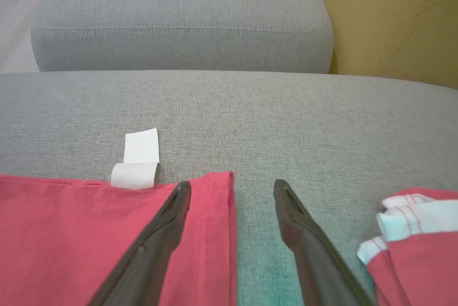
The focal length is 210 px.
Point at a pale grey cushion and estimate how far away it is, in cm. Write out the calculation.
Location: (261, 35)
Opposite edges: (31, 36), (332, 36)
Size in the image = 332 − 31 = 301 px
True size ≈ 51.4 cm
Depth = focal length × true size / size in the image = 210 × 51.4 / 301 = 35.9 cm
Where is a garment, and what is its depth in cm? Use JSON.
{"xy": [48, 230], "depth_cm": 11.8}
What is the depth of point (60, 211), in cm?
12.4
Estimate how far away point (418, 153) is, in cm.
17.7
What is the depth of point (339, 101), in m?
0.209
